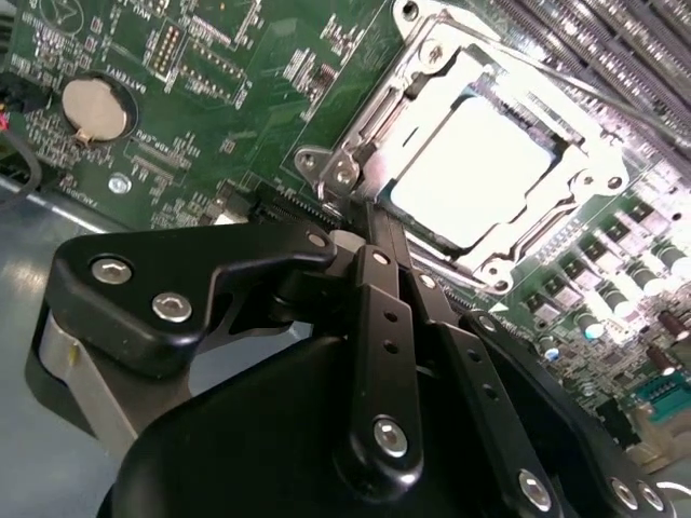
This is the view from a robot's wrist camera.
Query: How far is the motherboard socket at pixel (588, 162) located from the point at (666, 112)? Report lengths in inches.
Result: 1.1 in
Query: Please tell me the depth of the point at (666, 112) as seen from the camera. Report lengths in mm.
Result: 137 mm
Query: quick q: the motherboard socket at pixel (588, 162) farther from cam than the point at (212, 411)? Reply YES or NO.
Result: YES
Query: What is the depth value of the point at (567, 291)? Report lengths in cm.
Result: 17.1 cm
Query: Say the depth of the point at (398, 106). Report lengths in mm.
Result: 133 mm
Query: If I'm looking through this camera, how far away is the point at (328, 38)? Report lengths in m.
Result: 0.129 m
